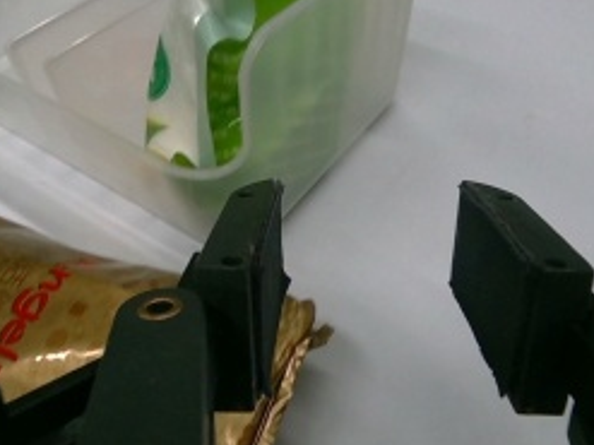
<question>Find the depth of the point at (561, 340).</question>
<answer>~7.1 centimeters</answer>
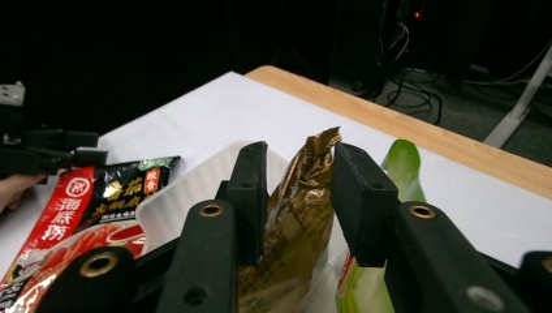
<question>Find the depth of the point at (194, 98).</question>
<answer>~53.5 centimeters</answer>
